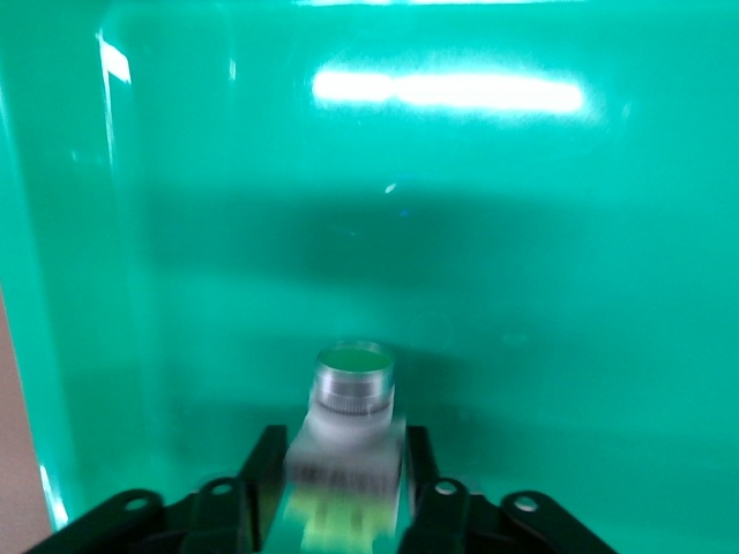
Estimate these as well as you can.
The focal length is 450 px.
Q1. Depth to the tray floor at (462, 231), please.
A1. Approximately 5.8 inches.

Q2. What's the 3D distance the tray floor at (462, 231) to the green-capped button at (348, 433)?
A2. I'd say 2.9 inches.

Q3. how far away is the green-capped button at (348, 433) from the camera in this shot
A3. Its depth is about 5.4 inches.

